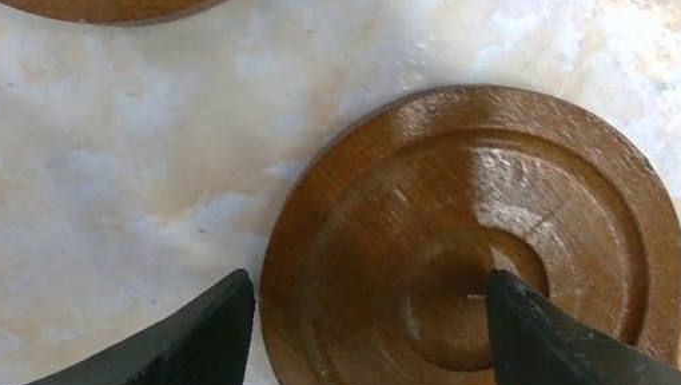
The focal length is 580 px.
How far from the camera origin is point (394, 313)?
149 mm

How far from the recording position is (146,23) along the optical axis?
0.14m

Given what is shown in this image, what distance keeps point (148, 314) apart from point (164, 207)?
0.03 meters

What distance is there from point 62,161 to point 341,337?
8.3 cm

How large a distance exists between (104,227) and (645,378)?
0.13 metres

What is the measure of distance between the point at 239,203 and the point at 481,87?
6.6 cm

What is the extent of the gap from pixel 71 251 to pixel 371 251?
0.08 meters

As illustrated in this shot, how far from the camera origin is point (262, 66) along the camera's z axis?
141 mm

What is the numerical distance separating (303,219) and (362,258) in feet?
0.06

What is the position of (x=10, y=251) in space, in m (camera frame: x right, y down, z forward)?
(-0.085, 0.015, 0.152)

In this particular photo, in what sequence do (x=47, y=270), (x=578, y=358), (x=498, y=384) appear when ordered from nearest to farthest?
(x=578, y=358) < (x=498, y=384) < (x=47, y=270)

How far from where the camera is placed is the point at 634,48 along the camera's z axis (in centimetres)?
14.0

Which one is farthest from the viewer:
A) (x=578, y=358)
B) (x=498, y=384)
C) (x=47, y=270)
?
(x=47, y=270)

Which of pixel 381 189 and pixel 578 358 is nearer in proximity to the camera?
pixel 578 358

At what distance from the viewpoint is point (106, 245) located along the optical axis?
0.15 m

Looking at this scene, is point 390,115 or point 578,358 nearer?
point 578,358

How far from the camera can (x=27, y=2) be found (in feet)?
0.42

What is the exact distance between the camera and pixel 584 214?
141 mm

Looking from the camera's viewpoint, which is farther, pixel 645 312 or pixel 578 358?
pixel 645 312

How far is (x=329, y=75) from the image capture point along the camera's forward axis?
142mm

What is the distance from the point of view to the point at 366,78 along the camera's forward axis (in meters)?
0.14

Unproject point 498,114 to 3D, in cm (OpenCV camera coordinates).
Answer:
(3.7, -1.8, 13.4)

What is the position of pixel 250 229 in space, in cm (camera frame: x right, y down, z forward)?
(-2.3, 1.0, 15.1)
